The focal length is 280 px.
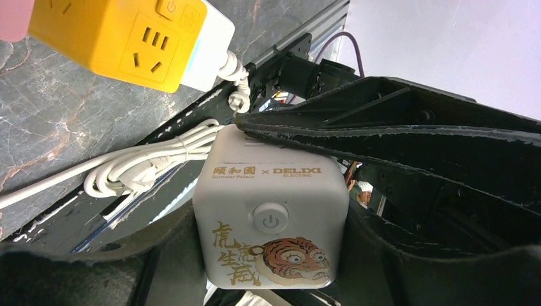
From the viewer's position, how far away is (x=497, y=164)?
0.263 feet

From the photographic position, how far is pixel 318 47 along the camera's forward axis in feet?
1.980

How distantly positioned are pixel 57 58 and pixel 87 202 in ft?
0.459

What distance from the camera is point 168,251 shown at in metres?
0.073

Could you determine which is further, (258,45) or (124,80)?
(258,45)

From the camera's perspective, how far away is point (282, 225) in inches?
3.78

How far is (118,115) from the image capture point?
0.831 ft

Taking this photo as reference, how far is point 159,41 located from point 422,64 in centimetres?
65.4

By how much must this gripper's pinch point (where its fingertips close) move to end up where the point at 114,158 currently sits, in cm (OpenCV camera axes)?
(-15.1, -1.4, 11.2)

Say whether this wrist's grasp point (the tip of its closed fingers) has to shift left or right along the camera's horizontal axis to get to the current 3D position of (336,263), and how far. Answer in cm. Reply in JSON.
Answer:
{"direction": "right", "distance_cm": 2.6}

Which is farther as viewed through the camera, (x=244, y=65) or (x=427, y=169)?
(x=244, y=65)

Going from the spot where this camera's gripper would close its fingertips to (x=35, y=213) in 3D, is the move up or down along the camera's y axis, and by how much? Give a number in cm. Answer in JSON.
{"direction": "down", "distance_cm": 3.1}

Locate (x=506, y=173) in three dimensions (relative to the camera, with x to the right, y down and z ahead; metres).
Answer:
(0.067, 0.006, 0.079)

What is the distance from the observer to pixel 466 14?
53.6cm

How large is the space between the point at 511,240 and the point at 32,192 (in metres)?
0.293

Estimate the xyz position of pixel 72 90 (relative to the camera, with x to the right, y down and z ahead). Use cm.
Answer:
(-15.5, -4.9, 20.9)

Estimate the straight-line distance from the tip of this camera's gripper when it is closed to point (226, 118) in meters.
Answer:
0.282

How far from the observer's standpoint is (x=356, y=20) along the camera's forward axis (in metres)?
0.666

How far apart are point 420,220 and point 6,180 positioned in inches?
10.68

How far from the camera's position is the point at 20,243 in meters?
0.227

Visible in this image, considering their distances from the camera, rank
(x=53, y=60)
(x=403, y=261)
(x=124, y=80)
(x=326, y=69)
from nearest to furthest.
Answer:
(x=403, y=261) → (x=124, y=80) → (x=53, y=60) → (x=326, y=69)

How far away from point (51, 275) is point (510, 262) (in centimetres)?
6.1

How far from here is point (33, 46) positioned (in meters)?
0.177

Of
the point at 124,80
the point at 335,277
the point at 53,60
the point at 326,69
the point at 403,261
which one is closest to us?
the point at 403,261

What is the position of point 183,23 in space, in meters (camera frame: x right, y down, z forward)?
(-0.053, -0.075, 0.157)

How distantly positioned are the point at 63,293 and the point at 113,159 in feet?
0.821

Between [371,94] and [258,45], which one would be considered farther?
[258,45]
